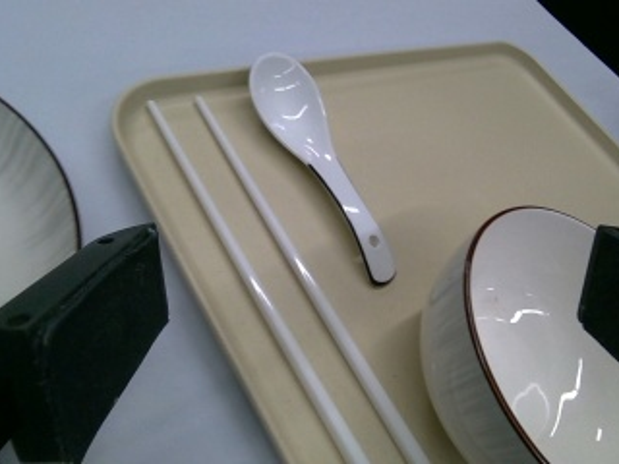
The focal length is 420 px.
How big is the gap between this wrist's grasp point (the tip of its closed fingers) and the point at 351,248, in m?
0.10

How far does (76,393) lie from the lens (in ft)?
0.21

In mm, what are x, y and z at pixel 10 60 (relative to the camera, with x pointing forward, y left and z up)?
(200, 138, 79)

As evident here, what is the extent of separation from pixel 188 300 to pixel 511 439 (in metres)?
0.12

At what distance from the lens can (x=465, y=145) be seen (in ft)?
0.95

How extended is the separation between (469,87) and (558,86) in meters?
0.11

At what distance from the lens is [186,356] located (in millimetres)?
160

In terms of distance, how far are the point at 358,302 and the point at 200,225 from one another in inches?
3.13

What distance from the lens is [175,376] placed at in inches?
6.09

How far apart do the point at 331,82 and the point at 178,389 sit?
0.664 ft

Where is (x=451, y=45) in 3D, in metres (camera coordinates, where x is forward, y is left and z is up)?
(0.337, -0.116, 0.153)

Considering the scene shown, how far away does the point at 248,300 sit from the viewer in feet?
0.57

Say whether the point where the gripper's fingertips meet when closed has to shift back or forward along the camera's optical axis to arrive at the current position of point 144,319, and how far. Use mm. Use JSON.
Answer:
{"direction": "back", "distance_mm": 25}

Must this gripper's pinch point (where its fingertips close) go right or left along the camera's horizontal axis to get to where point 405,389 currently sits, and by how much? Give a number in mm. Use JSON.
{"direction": "right", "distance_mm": 27}

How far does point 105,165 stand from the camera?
0.621ft

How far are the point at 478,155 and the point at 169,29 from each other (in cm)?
21.5

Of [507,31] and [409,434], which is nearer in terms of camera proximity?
[409,434]

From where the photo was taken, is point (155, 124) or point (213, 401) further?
point (155, 124)

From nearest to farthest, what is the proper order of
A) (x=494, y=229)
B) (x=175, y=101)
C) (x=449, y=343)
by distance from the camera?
(x=449, y=343)
(x=494, y=229)
(x=175, y=101)

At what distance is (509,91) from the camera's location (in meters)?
0.36

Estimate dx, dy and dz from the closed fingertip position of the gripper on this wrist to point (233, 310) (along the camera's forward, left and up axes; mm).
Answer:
(59, 46, -29)

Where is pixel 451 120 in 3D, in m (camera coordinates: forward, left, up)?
(0.299, -0.103, 0.081)

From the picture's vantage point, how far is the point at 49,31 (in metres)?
0.22

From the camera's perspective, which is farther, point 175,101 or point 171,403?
point 175,101

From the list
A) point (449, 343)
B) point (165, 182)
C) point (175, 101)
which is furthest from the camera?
point (175, 101)

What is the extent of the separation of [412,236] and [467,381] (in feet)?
0.36

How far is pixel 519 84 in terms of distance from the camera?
0.37 metres
